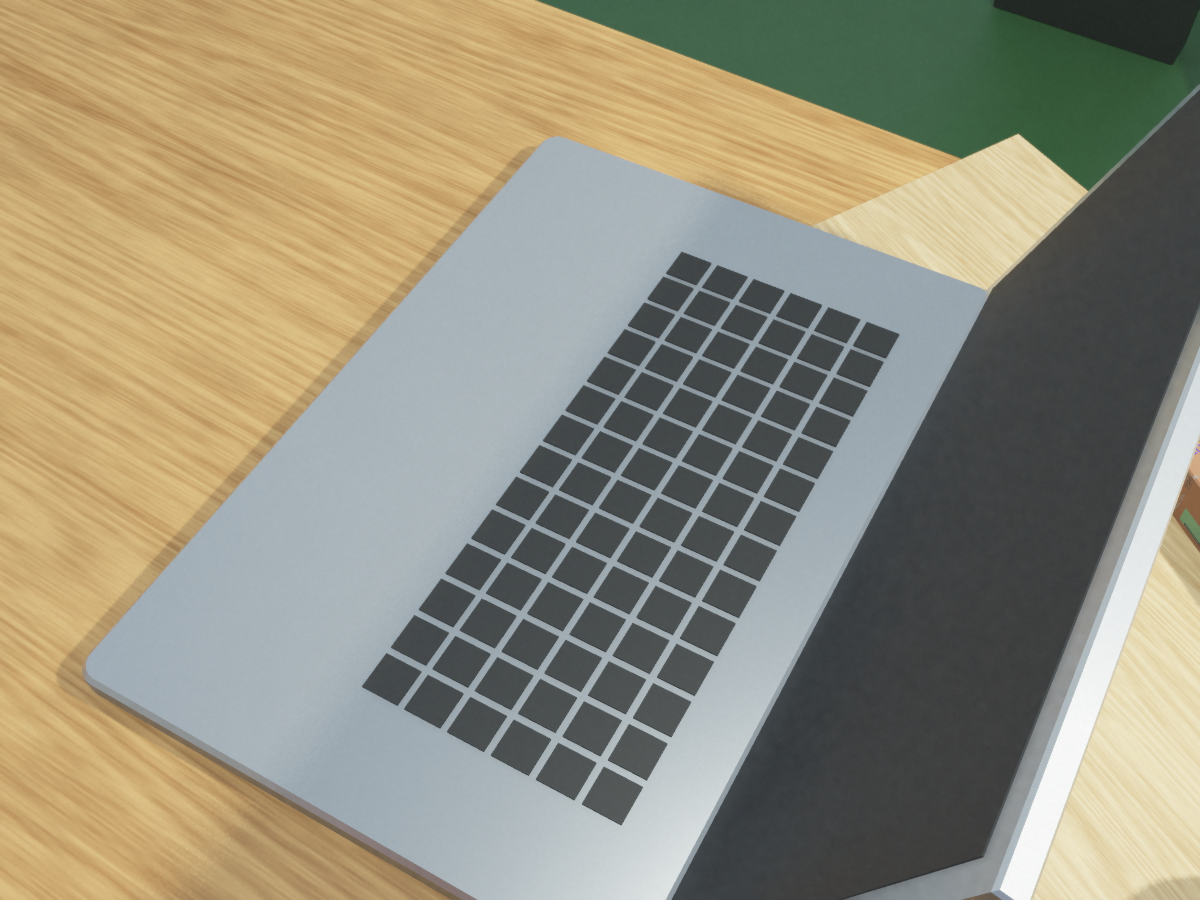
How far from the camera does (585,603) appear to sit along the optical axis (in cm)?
51.9

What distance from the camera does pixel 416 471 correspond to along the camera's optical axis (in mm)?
559

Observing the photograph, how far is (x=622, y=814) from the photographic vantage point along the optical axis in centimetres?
46.6

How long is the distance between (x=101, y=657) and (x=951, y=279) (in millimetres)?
407

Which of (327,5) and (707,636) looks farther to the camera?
(327,5)

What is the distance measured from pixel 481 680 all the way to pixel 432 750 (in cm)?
3.2

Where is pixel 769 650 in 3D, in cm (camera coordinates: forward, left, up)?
(50.5, -6.5, -7.6)

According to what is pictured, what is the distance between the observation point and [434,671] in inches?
19.75

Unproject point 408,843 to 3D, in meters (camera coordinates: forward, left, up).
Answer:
(0.461, 0.067, -0.137)

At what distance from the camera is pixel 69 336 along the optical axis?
627 millimetres

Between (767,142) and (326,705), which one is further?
(767,142)

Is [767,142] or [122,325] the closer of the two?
[122,325]

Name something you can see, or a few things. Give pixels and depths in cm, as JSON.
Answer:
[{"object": "laptop", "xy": [700, 548], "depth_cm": 53.2}]

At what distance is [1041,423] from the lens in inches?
15.82

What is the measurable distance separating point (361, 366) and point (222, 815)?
0.21 meters

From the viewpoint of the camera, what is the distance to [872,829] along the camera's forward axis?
1.037 ft

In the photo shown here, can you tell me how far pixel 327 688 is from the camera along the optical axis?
0.50m

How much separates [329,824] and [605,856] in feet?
0.33
